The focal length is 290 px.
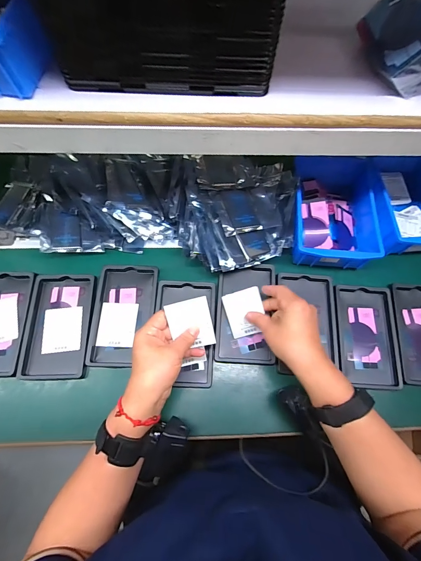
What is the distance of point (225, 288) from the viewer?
1.610ft

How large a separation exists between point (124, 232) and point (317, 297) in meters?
0.340

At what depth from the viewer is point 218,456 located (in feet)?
1.604

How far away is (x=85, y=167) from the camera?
50.6 cm

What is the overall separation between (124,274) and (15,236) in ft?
0.670

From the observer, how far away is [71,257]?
0.519 m

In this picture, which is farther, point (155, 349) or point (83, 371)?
point (83, 371)

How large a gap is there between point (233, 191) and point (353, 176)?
0.742 ft

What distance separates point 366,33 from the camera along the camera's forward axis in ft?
1.062

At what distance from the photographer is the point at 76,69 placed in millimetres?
310

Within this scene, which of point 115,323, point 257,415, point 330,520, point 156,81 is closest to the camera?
point 330,520

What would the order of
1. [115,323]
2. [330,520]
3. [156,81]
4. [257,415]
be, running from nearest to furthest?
[330,520] → [156,81] → [257,415] → [115,323]

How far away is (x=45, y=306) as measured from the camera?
477 millimetres

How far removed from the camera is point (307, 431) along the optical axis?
0.384m

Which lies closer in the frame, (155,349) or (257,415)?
(155,349)

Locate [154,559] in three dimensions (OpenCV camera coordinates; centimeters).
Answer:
(-4.4, 22.3, 23.4)

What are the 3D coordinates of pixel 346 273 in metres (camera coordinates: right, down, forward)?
(0.237, -0.012, 0.495)

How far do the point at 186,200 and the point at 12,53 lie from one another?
24.9cm

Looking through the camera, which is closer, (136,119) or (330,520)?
(330,520)

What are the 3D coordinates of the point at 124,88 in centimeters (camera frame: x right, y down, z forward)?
(-9.2, -20.6, 31.9)

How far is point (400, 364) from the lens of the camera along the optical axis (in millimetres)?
435

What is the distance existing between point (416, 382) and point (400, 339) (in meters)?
0.066

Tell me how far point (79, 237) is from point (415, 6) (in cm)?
51.4
